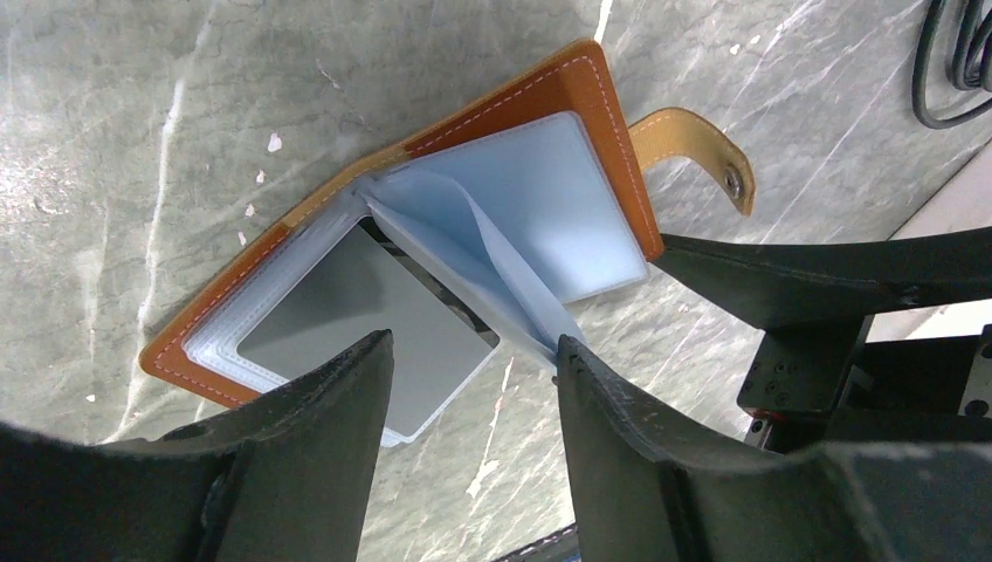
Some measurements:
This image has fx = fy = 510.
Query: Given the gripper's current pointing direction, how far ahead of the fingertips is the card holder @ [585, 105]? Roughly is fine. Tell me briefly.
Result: 4 cm from the fingertips.
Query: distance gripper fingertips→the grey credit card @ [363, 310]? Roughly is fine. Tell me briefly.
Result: roughly 4 cm
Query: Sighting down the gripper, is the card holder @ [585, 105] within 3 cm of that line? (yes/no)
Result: No
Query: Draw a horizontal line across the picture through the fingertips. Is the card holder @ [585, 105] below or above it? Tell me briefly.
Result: In the picture, the card holder @ [585, 105] is above the fingertips.
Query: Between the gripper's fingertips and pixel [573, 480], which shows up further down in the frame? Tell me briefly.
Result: In the frame, pixel [573, 480] appears further down.
